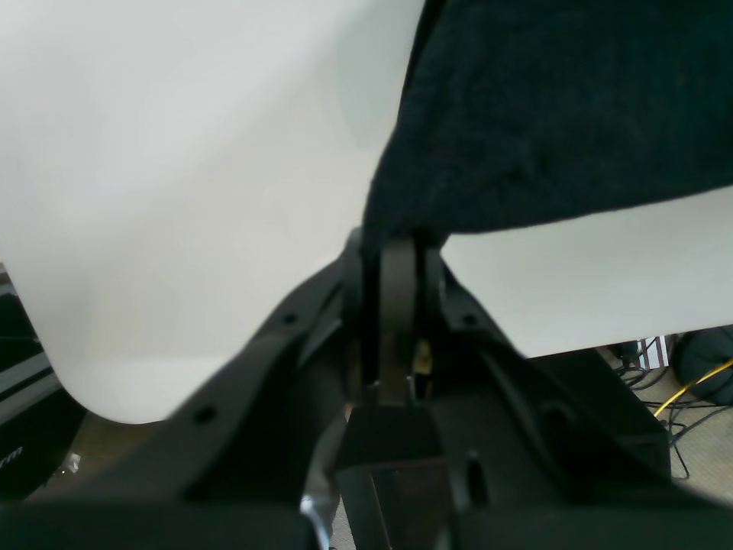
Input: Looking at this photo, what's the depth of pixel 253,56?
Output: Approximately 222 mm
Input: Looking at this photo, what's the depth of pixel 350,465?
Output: Approximately 605 mm
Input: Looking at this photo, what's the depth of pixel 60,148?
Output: Approximately 258 mm
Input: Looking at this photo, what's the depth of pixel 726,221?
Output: Approximately 196 mm
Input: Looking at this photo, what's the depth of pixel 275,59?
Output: Approximately 220 mm
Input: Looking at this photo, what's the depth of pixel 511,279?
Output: Approximately 224 mm
